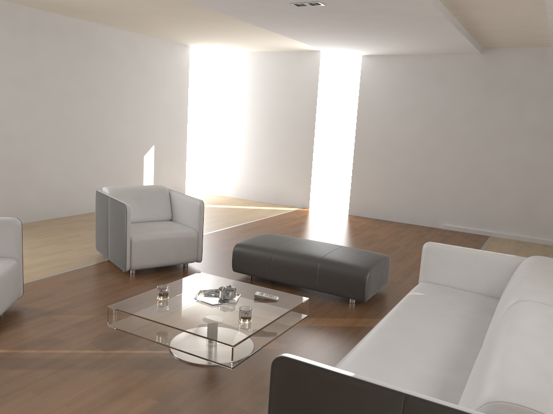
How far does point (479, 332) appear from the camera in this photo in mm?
2808

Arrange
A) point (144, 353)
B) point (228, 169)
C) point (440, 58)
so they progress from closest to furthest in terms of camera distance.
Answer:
point (144, 353), point (440, 58), point (228, 169)

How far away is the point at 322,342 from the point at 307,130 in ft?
18.2

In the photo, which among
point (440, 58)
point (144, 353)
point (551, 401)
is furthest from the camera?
point (440, 58)

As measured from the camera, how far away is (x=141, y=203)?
16.7 feet

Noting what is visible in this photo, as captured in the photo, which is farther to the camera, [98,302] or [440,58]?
[440,58]

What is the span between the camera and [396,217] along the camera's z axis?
26.2 feet

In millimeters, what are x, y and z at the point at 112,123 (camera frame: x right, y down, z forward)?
(-2369, -1211, 7353)

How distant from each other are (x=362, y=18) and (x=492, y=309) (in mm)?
3280

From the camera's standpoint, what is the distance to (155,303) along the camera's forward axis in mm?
3126

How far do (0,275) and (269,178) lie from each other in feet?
19.7

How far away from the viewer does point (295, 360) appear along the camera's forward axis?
1.72 metres

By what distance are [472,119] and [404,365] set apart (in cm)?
573

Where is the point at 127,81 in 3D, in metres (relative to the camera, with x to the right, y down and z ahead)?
(-2.19, -1.85, 7.51)

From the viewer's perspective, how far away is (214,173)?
954cm

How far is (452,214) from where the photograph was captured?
7.56 m

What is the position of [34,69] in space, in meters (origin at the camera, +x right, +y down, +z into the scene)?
(-2.93, -1.67, 6.17)

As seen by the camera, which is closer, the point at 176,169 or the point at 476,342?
the point at 476,342

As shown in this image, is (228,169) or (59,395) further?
(228,169)

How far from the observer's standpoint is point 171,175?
8.66m

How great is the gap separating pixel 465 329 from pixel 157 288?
1.82 meters

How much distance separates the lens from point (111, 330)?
341 cm

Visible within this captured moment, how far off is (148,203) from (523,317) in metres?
3.81
